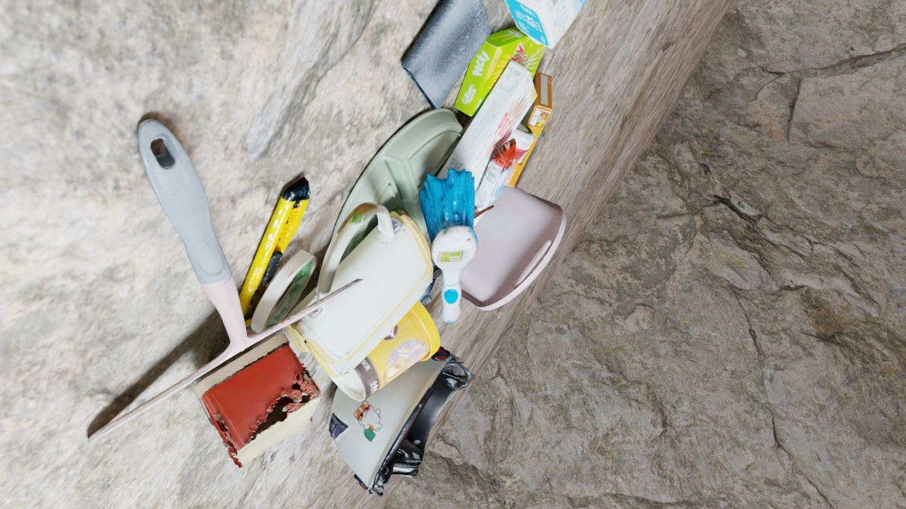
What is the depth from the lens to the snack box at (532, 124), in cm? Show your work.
Edges: (543, 73), (514, 186)
Physical size parallel to the image plane ≈ 16.3 cm
Apparent size = √((543 - 514)² + (186 - 73)²) = 117 px
Focal length ≈ 650 px
Distance = focal length · physical size / apparent size = 650 · 16.3 / 117 = 90.6 cm
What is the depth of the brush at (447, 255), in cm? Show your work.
Edges: (447, 171), (459, 317)
Physical size parallel to the image plane ≈ 17.4 cm
Apparent size = √((459 - 447)² + (317 - 171)²) = 146 px
Distance = focal length · physical size / apparent size = 650 · 17.4 / 146 = 77.5 cm
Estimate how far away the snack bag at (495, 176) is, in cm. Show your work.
Edges: (512, 139), (475, 223)
Physical size parallel to the image plane ≈ 11.0 cm
Apparent size = √((512 - 475)² + (223 - 139)²) = 92 px
Distance = focal length · physical size / apparent size = 650 · 11.0 / 92 = 77.7 cm
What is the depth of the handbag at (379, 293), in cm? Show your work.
Edges: (410, 217), (324, 361)
Physical size parallel to the image plane ≈ 16.5 cm
Apparent size = √((410 - 324)² + (361 - 217)²) = 168 px
Distance = focal length · physical size / apparent size = 650 · 16.5 / 168 = 63.8 cm
